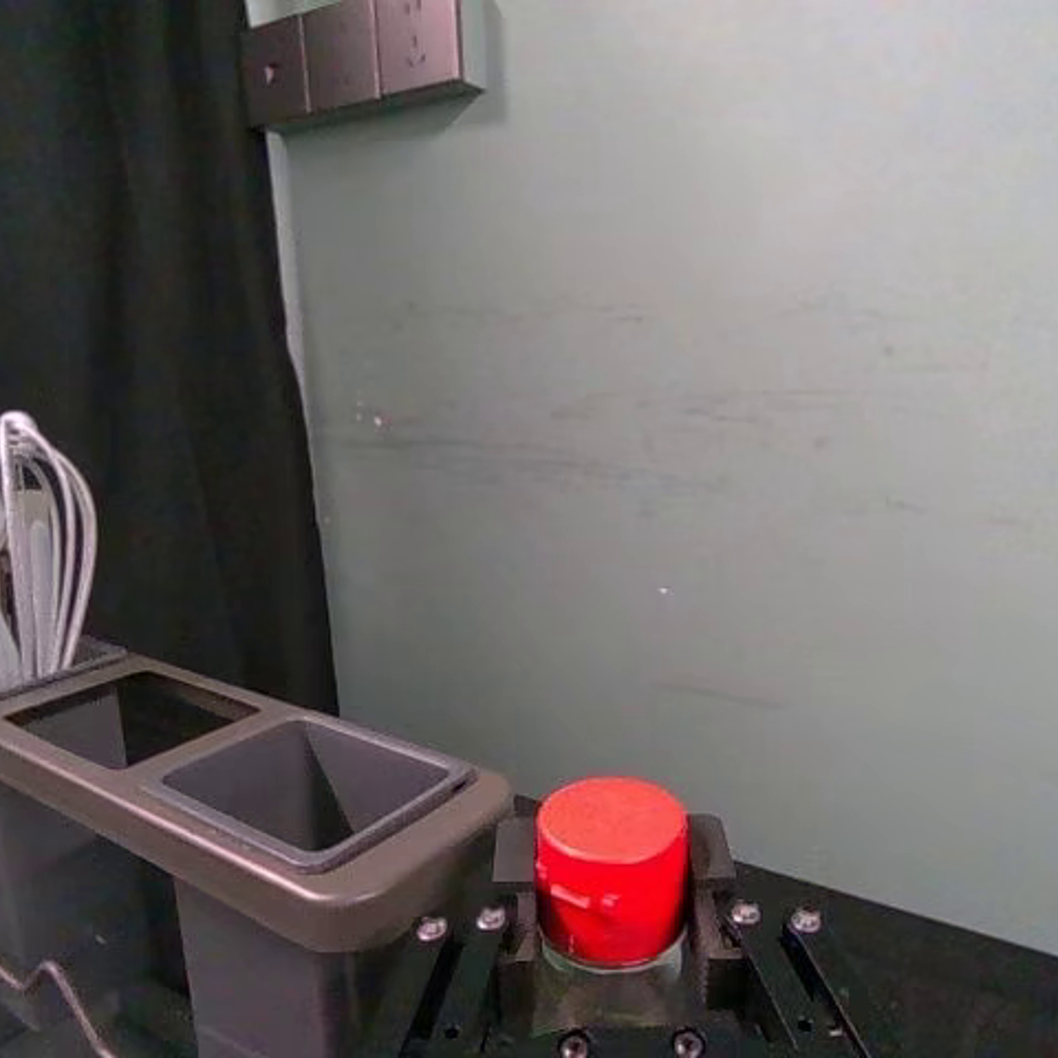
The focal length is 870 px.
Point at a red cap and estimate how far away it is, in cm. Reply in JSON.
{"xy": [635, 909], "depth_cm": 13.8}
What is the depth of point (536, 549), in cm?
81.4
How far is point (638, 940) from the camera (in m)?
0.139
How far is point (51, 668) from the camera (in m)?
0.277
